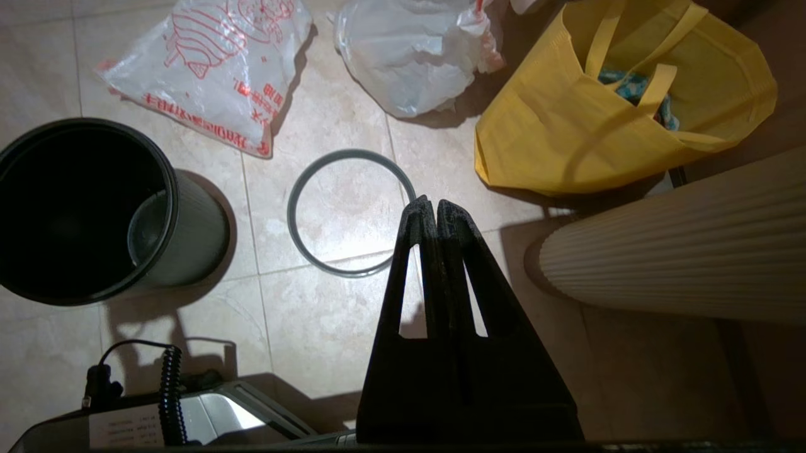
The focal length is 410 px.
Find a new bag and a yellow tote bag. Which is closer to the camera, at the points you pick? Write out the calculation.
New bag: at (208, 70), depth ≈ 71.8 cm
Yellow tote bag: at (617, 101), depth ≈ 48.2 cm
Compare the depths: 48.2 < 71.8
Closer to the camera: yellow tote bag
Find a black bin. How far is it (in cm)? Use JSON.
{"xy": [82, 211], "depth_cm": 66.8}
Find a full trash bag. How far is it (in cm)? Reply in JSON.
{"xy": [409, 50], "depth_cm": 68.5}
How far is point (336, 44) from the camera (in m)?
0.86
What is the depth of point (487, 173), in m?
0.80
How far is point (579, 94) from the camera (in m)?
0.51
